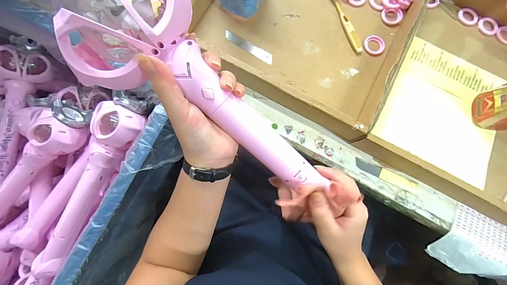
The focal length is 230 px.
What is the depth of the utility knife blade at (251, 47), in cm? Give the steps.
Endpoints: (225, 33), (272, 61)
Physical size ~ 9.9 cm
Size in the image = sqrt((272 - 225)**2 + (61 - 33)**2) = 55 px
Depth = focal length * physical size / size in the image = 230 * 9.9 / 55 = 41.4 cm
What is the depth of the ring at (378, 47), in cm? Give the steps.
Endpoints: (363, 45), (385, 45)
Physical size ~ 4.1 cm
Size in the image = 385 - 363 = 22 px
Depth = focal length * physical size / size in the image = 230 * 4.1 / 22 = 42.9 cm
